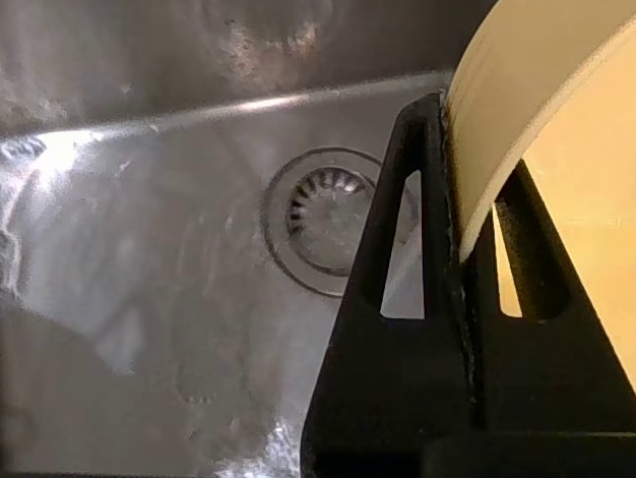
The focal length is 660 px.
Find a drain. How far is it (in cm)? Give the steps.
Position in the image: (322, 184)
Edges: (293, 279), (334, 148)
Span in the image = sqrt((334 - 293)^2 + (279 - 148)^2) = 137 px
Real span: about 10.7 cm
Distance from the camera = focal length * real span / span in the image = 660 * 10.7 / 137 = 51.5 cm
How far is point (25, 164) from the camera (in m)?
0.450
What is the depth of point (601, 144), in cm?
16.4
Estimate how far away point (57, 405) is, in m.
0.395
